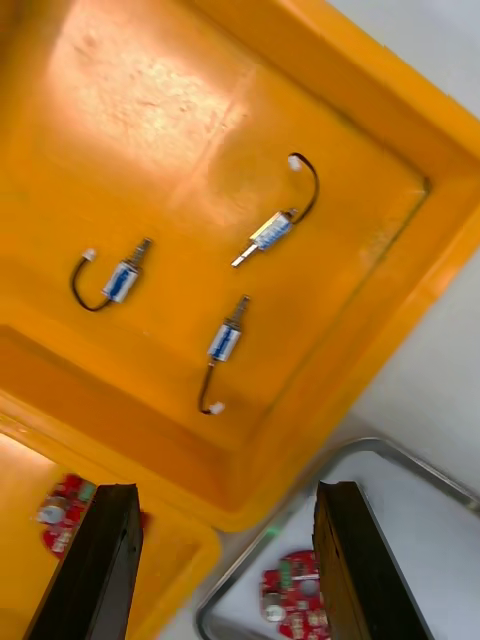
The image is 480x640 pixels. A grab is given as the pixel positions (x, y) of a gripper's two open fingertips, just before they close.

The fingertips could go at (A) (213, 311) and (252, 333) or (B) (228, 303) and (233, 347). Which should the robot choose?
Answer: A

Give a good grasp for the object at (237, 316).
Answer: [[210, 315], [251, 335]]

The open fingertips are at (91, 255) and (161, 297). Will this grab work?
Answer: Yes

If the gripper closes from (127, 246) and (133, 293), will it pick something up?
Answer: No

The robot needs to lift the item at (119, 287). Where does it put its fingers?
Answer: [[110, 256], [150, 283]]

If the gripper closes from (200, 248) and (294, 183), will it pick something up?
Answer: No

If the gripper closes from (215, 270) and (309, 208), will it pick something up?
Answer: Yes

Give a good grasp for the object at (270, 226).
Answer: [[246, 219], [275, 258]]

